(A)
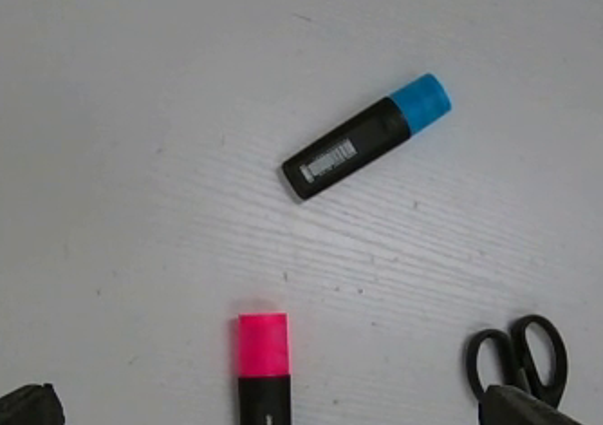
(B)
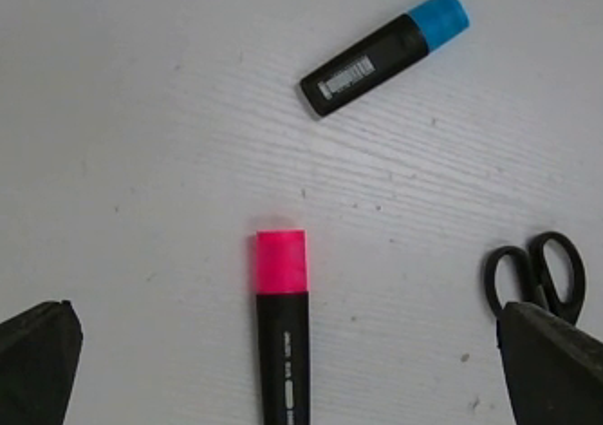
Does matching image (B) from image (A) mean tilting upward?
no
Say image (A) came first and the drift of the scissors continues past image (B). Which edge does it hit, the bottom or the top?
the top
